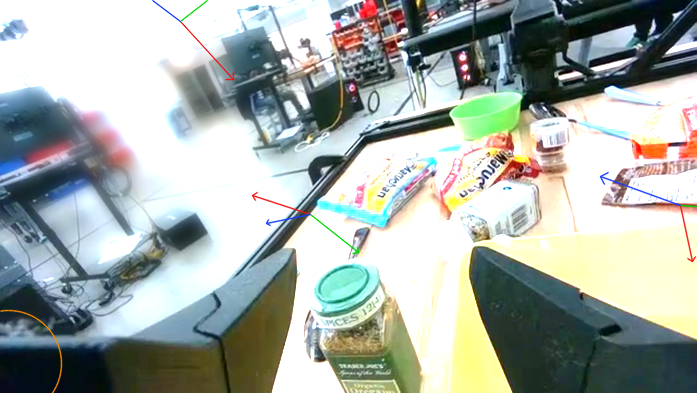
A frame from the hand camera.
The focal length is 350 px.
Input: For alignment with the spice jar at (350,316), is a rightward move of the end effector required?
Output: no
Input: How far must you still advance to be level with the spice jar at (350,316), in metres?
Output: 0.067
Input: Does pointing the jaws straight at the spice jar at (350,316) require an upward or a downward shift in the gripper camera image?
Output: down
